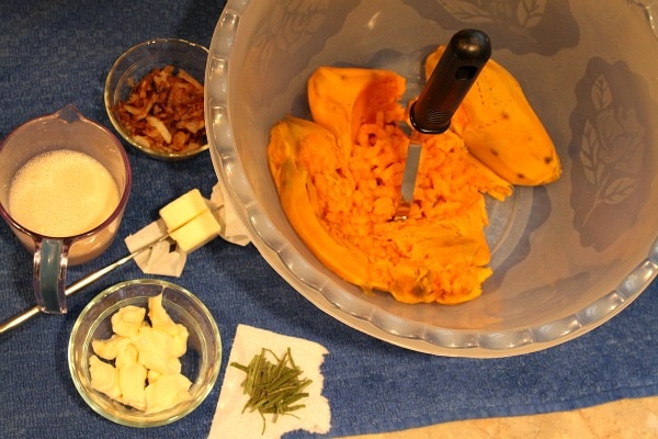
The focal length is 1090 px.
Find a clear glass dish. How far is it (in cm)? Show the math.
Position in the image: (191, 361)
Edge pixels: (68, 351), (220, 342)
Size in pixels = sqrt((220 - 68)**2 + (351 - 342)**2) = 152 px
Real size ~ 10.0 cm
Depth = focal length * real size / size in pixels = 1090 * 10.0 / 152 = 71.7 cm
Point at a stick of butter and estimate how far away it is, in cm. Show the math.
Position in the image: (196, 232)
Edge pixels: (176, 243), (216, 221)
Size in pixels = sqrt((216 - 176)**2 + (243 - 221)**2) = 46 px
Real size ~ 3.0 cm
Depth = focal length * real size / size in pixels = 1090 * 3.0 / 46 = 71.1 cm
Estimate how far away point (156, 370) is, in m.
0.69
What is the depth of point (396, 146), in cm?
72.3
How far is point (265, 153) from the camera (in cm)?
68.9
